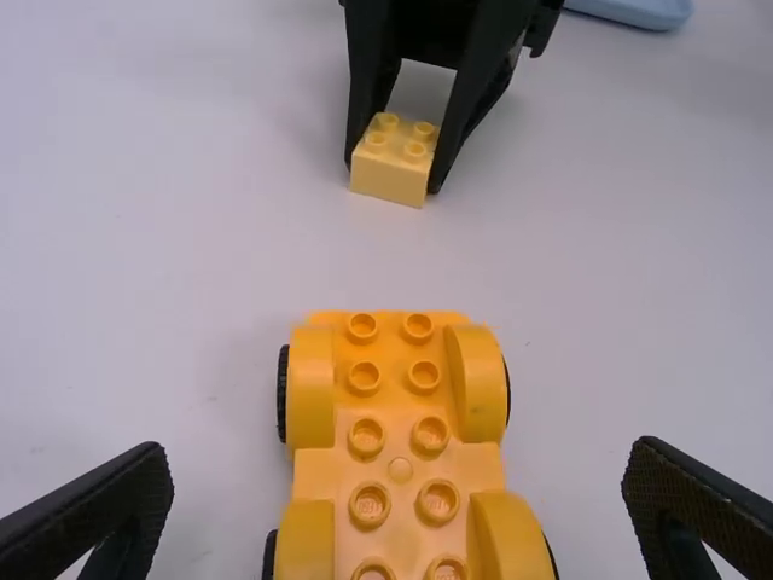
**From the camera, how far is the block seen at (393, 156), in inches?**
7.6

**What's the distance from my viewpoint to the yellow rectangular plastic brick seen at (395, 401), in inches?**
5.0

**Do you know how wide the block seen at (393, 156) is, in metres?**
0.032

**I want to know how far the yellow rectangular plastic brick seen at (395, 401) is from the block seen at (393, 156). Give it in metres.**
0.109

